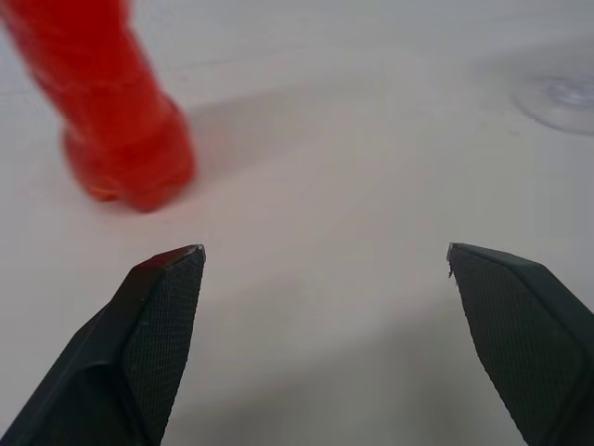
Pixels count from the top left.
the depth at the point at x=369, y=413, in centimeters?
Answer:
10.5 cm
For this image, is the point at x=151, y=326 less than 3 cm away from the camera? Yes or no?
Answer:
No
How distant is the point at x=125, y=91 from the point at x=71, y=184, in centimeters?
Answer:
6.2 cm
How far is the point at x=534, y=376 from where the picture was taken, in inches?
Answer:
2.7 in
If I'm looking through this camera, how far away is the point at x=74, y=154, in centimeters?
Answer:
16.6 cm
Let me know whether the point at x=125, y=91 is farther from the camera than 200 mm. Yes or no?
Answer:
No
